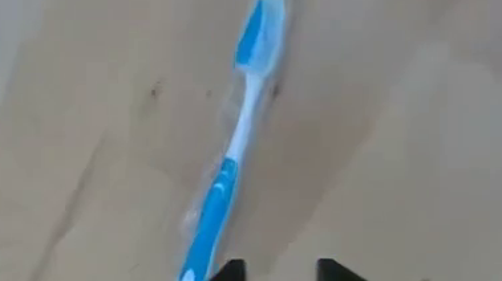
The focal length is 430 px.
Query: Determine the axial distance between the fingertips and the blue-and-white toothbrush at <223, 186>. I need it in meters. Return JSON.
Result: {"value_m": 0.08}
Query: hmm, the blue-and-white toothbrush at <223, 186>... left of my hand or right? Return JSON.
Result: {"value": "left"}
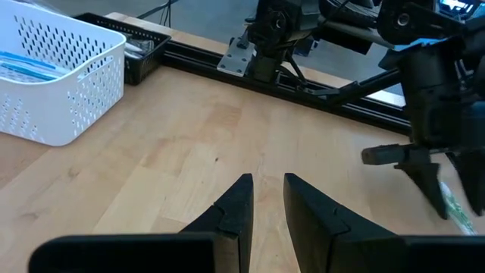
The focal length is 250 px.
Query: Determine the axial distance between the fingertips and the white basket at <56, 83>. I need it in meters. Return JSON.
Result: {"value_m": 0.12}
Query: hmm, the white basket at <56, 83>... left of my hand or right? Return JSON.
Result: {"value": "left"}
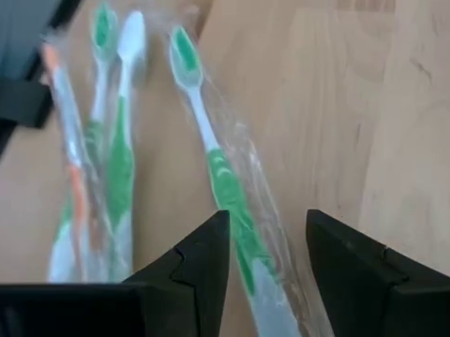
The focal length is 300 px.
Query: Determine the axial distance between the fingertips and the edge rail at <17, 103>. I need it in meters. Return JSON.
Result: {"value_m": 0.07}
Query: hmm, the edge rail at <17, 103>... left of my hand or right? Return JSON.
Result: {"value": "left"}
